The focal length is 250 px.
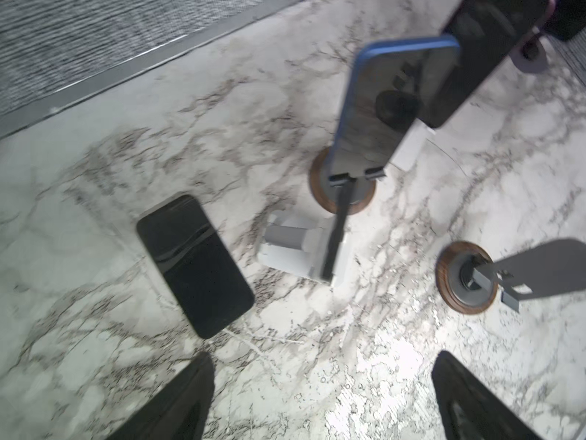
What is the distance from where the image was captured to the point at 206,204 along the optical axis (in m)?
0.315

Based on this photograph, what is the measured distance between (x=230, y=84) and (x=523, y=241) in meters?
0.479

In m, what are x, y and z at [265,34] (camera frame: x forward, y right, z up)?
(0.370, -0.037, 0.251)

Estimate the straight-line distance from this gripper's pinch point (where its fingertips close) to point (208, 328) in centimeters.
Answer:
22.2

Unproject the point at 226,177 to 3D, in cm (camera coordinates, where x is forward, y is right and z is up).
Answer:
(32.4, -8.1, 5.0)

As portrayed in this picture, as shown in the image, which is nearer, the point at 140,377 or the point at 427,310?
the point at 140,377

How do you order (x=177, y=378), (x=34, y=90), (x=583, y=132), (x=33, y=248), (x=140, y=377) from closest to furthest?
(x=177, y=378)
(x=140, y=377)
(x=33, y=248)
(x=34, y=90)
(x=583, y=132)

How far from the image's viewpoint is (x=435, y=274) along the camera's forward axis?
31.6 cm

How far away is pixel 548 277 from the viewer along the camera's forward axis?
0.708ft

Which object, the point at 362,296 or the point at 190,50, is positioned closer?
the point at 362,296

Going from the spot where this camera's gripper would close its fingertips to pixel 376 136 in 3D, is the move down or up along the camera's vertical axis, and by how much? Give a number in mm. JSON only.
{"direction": "up", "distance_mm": 123}

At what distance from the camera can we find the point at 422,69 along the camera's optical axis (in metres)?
0.152

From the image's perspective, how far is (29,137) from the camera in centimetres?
31.9

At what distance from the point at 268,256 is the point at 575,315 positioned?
0.461 m

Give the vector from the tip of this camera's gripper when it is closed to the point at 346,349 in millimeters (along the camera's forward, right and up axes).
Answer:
(198, 56, -95)

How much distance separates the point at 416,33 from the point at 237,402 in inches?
21.99

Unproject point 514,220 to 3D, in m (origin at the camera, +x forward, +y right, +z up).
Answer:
(0.339, 0.340, -0.001)

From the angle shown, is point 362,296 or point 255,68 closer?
point 362,296

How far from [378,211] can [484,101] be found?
0.889ft

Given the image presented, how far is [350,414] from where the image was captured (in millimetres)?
276

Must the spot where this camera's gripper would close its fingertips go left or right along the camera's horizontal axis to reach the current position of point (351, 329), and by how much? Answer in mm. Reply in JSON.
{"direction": "right", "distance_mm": 64}

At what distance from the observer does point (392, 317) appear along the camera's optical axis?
0.989 feet

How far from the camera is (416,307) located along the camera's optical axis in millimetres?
305

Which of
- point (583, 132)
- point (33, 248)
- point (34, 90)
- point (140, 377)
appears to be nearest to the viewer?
point (140, 377)

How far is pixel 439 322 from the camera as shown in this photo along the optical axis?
30.4 cm

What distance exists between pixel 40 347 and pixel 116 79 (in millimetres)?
296

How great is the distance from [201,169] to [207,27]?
8.51 inches
